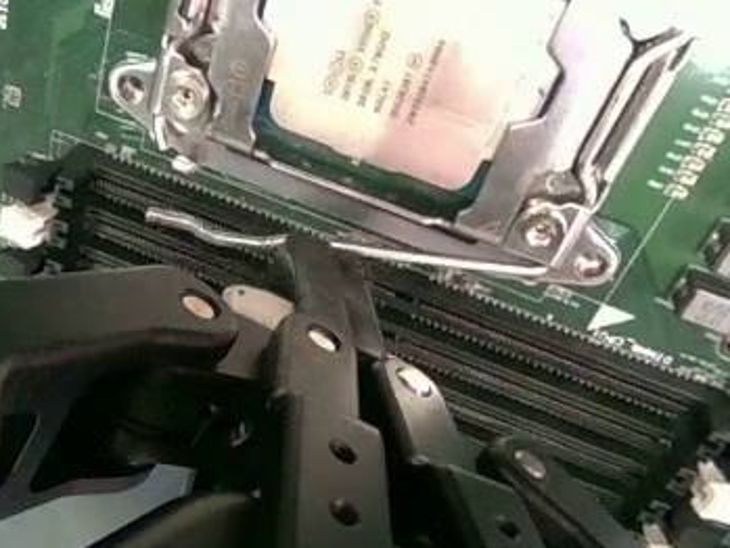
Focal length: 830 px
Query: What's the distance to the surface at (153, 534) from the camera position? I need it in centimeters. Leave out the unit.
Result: 8
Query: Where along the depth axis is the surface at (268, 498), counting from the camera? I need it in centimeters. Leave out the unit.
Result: 9
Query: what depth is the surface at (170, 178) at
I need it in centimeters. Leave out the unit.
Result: 17
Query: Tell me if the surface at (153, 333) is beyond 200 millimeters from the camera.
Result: No.
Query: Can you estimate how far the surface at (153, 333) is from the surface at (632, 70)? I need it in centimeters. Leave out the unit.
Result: 9
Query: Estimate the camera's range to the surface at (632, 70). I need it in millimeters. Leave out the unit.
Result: 140
